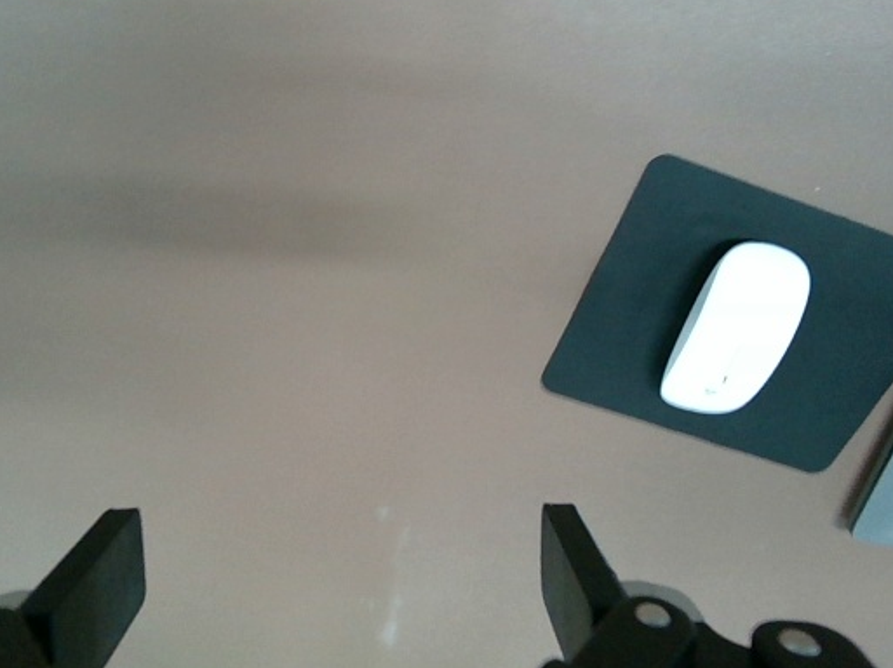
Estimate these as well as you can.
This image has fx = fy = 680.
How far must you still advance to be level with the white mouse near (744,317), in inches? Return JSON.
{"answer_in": 8.4}
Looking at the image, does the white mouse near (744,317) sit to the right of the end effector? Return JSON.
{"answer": true}
